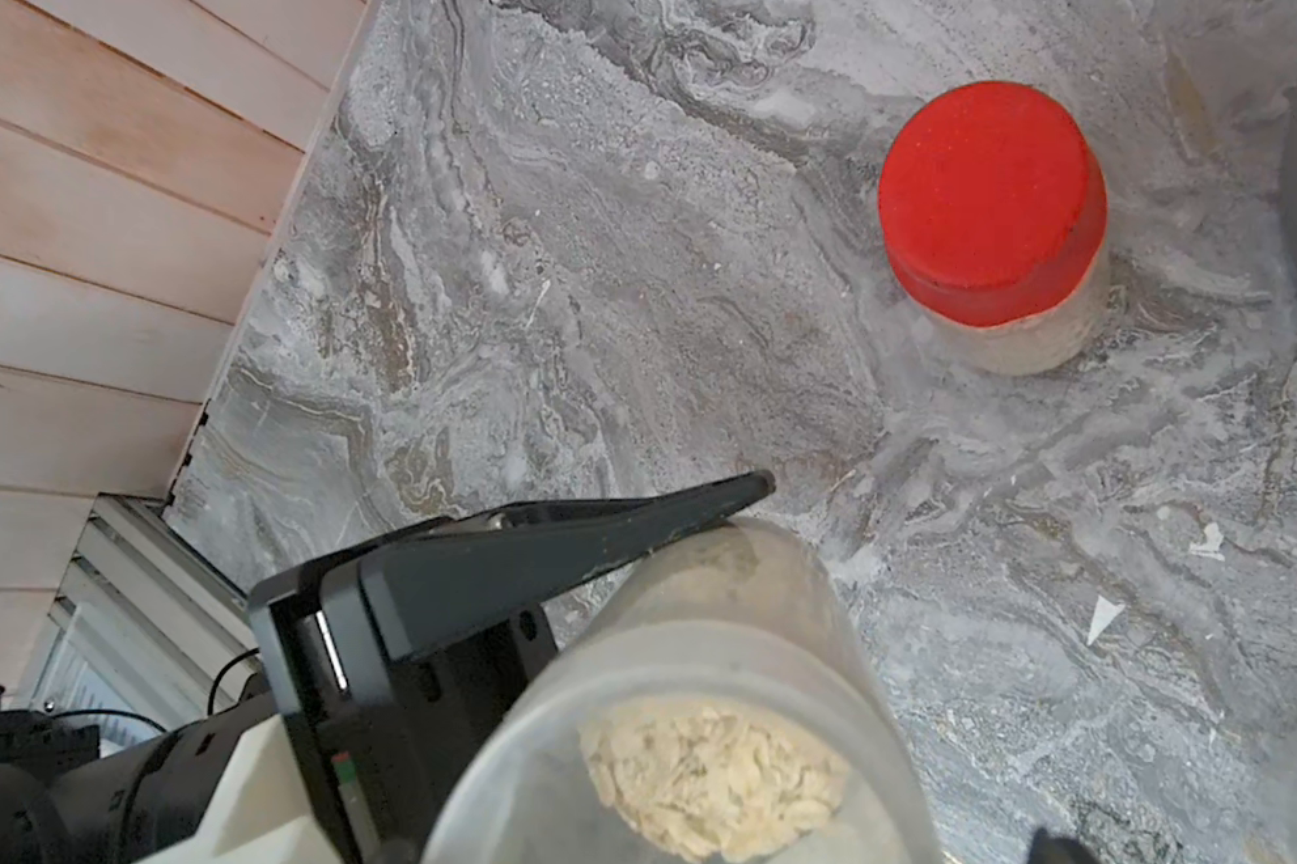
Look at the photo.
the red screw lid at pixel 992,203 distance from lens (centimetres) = 27.2
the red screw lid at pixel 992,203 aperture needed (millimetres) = 67
